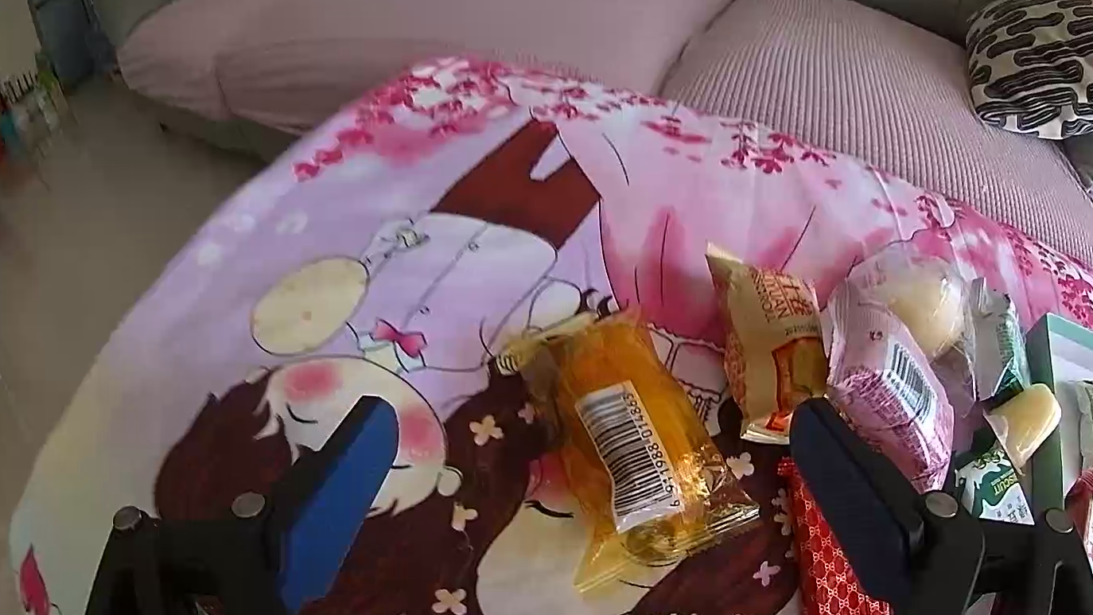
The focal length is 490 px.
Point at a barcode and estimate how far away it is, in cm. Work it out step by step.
Position in the image: (639, 449)
Edges: (603, 464), (662, 444)
Apparent size = sqrt((662 - 603)^2 + (464 - 444)^2) = 62 px
Real size ≈ 2.1 cm
Distance from the camera = focal length * real size / apparent size = 490 * 2.1 / 62 = 16.6 cm
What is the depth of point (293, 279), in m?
0.226
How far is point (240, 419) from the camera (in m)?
0.176
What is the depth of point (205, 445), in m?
0.164
